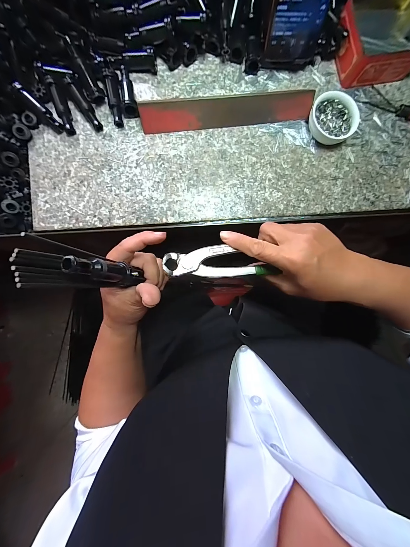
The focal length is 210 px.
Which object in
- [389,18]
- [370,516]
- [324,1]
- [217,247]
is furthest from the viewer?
[389,18]

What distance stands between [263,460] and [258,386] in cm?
7.0

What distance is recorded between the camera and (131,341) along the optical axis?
276 millimetres

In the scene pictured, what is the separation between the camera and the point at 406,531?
0.097 metres

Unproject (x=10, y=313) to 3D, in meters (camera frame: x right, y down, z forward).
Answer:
(-0.977, 0.202, 1.100)

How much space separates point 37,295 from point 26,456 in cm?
81.5

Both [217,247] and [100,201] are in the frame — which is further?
[100,201]

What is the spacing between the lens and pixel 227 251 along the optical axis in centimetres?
22.6

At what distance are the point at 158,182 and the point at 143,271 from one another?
15.0 cm

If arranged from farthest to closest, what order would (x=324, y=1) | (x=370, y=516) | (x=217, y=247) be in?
(x=324, y=1) → (x=217, y=247) → (x=370, y=516)

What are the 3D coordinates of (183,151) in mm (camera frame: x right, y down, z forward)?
(-30, -186, 313)

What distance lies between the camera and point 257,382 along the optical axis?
0.722 ft

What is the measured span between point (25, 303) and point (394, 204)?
1543 mm

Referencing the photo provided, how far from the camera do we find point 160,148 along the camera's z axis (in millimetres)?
312

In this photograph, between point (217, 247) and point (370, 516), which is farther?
point (217, 247)

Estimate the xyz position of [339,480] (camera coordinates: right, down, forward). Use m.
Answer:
(0.092, 0.140, 0.134)

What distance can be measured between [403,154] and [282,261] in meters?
0.345

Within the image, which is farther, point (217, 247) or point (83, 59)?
point (83, 59)

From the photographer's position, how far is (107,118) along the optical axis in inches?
12.31

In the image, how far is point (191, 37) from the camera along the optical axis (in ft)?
0.983

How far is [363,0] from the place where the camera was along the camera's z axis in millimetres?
292

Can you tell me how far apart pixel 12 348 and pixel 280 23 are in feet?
5.100

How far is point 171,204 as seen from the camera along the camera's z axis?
0.310 meters
